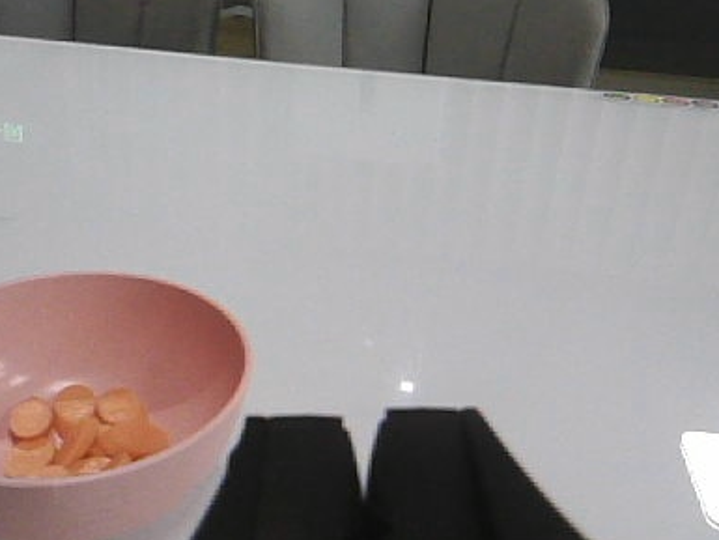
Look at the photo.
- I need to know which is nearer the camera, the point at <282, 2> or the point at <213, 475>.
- the point at <213, 475>
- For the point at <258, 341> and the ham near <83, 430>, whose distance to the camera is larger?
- the point at <258, 341>
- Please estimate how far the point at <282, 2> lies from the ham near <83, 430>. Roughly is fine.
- 0.96 metres
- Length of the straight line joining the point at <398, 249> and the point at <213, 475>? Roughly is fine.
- 0.24 metres
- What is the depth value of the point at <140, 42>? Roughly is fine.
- 1.35 metres
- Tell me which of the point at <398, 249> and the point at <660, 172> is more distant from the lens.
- the point at <660, 172>
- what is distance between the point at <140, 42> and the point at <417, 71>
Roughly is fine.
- 0.41 metres
